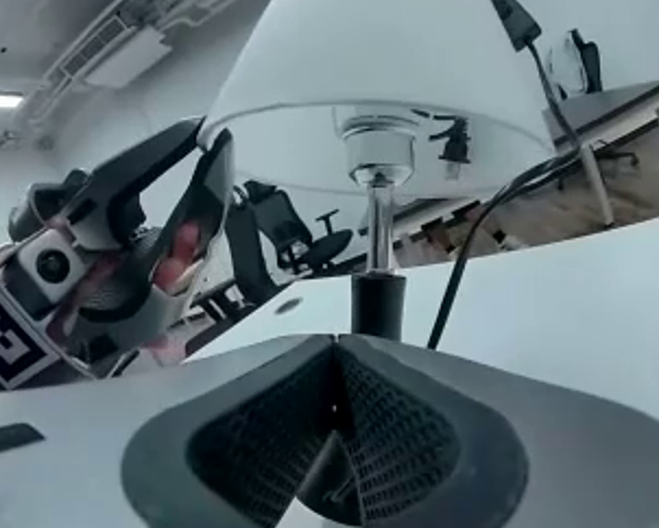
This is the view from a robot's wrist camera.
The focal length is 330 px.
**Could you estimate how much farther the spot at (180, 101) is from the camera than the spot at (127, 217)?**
3.04 m.

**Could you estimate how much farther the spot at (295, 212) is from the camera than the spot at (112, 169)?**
2.79 m.

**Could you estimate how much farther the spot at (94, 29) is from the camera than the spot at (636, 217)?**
0.70 m.

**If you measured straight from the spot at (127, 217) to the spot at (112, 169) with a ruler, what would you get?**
0.03 m.

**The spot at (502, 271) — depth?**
0.42 m.

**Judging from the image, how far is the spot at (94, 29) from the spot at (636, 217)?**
4.44 m.

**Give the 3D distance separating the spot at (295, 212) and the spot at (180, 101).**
1.93 m.

